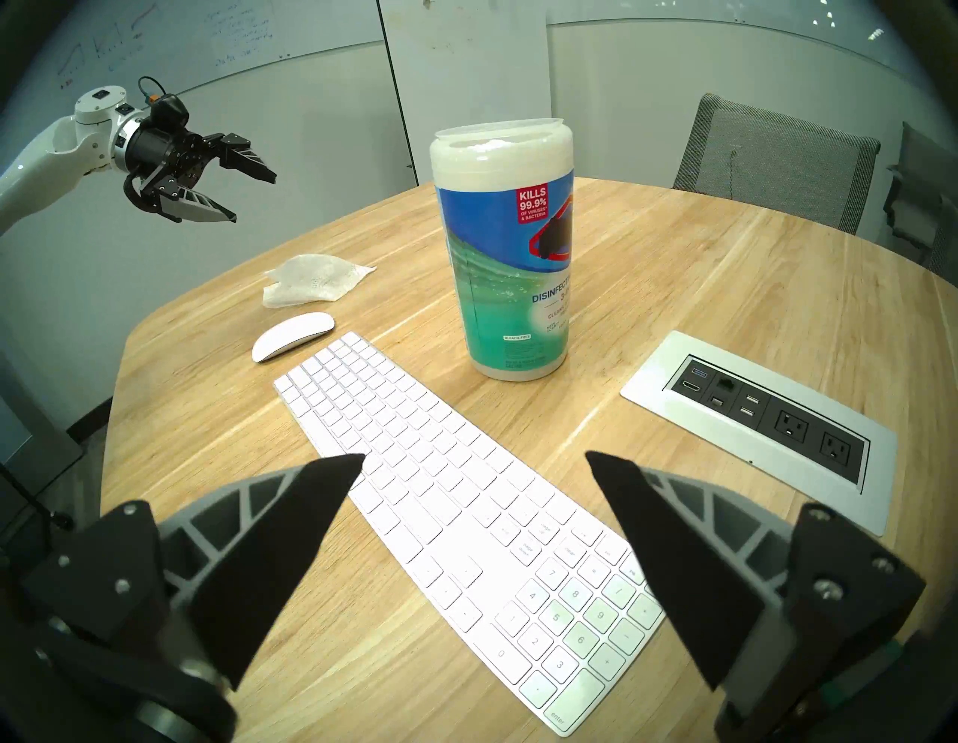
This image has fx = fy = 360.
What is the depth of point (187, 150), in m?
0.352
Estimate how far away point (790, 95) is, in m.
1.404
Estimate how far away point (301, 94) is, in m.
1.560
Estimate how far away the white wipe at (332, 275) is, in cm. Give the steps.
Physical size ≈ 15.5 cm
Opposite edges: (277, 282), (371, 271)
Size in pixels = √((371 − 277)² + (282 − 271)²) = 95 px
Distance = focal length × physical size / size in pixels = 360 × 15.5 / 95 = 58.7 cm
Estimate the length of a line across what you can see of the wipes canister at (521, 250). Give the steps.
Physical size ≈ 9.7 cm
Opposite edges: (450, 256), (571, 246)
Size in pixels = √((571 − 450)² + (256 − 246)²) = 121 px
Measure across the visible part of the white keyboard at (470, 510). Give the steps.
Physical size ≈ 11.4 cm
Opposite edges: (407, 572), (521, 462)
Size in pixels = √((521 − 407)² + (572 − 462)²) = 158 px
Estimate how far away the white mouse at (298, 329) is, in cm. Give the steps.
Physical size ≈ 11.1 cm
Opposite edges: (251, 352), (330, 315)
Size in pixels = √((330 − 251)² + (352 − 315)²) = 87 px
Distance = focal length × physical size / size in pixels = 360 × 11.1 / 87 = 45.9 cm
